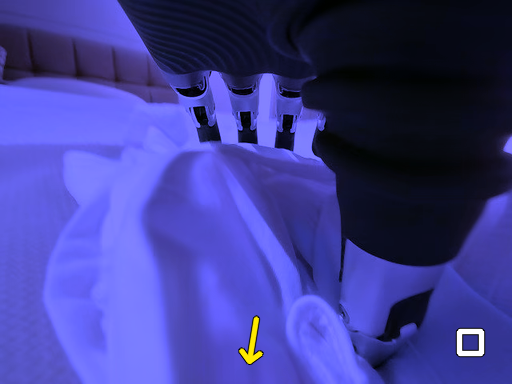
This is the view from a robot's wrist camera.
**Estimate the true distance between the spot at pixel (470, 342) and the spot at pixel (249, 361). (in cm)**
Estimated: 6.5 centimetres.

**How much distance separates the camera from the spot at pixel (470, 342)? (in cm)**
About 7.3 centimetres.

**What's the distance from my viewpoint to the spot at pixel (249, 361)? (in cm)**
Somewhere near 6.6 centimetres.

